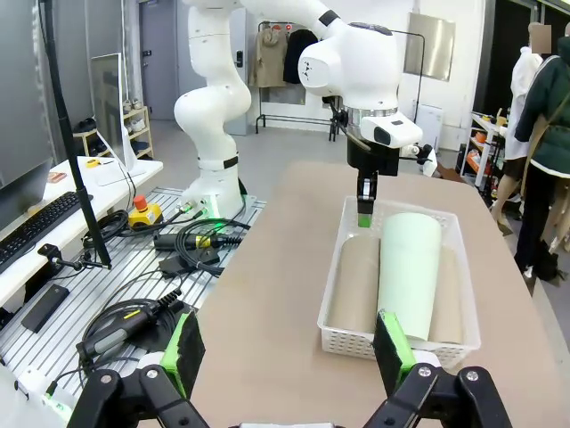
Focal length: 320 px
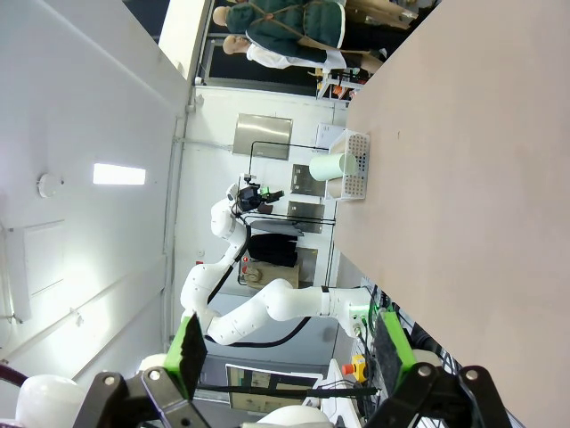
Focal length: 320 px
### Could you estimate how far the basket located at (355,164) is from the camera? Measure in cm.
86 cm

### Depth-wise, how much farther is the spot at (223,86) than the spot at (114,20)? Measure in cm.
235 cm

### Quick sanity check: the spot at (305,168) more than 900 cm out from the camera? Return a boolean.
false

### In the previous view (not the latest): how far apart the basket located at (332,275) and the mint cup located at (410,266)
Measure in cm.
12 cm

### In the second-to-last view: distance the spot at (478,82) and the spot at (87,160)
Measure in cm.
398 cm

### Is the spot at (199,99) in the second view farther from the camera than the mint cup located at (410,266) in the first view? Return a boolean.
true

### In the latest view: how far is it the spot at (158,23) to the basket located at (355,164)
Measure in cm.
427 cm

